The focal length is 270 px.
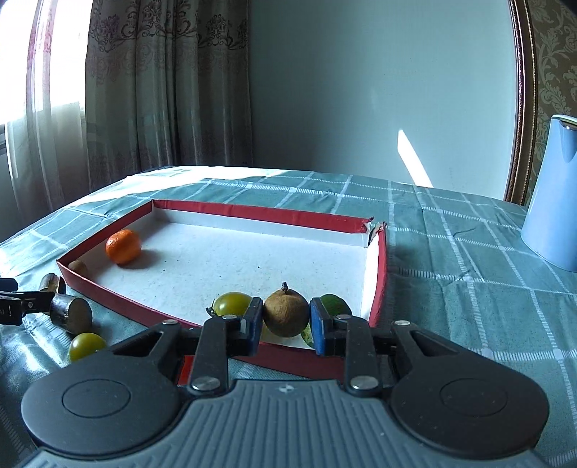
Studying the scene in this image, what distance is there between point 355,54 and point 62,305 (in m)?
1.196

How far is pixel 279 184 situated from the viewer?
53.4cm

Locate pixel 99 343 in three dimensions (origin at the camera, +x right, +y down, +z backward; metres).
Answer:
(-0.130, 0.073, -0.146)

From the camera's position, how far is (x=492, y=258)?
0.913ft

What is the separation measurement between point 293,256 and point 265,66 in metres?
1.221

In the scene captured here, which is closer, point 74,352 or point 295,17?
point 74,352

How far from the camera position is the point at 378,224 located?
0.289 meters

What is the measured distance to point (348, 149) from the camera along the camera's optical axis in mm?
1088

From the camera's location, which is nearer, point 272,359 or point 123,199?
point 272,359

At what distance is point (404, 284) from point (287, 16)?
132.6 centimetres

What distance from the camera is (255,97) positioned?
1.237m

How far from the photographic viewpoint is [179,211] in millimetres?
361

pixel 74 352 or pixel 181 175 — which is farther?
pixel 181 175

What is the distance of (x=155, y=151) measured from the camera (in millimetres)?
899

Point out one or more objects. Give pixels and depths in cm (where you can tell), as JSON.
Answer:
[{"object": "checked cloth", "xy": [469, 288], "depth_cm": 22.8}, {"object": "green fruit", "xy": [335, 304], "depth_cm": 17.1}, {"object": "yellow-green tomato", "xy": [231, 302], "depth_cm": 18.4}, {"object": "small brown fruit", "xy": [78, 266], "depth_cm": 22.7}, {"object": "red tray", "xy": [260, 212], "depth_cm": 33.0}, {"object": "pale blue jug", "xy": [552, 202]}]

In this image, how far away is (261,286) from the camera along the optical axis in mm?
247

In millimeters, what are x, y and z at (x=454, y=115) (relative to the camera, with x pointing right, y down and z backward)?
(619, -456, -770)

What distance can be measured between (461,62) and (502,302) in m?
0.946
